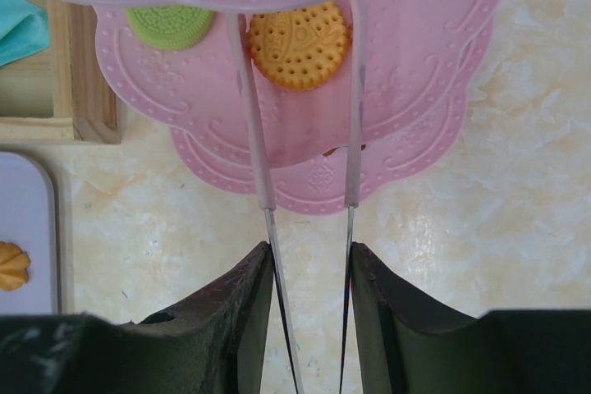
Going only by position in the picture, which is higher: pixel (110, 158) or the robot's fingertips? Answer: In the picture, pixel (110, 158) appears higher than the robot's fingertips.
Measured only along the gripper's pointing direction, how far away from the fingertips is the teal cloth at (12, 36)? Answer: Something like 7.9 in.
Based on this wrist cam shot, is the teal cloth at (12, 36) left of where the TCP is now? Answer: Yes
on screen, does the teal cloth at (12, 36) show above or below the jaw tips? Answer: The teal cloth at (12, 36) appears above the jaw tips in the frame.
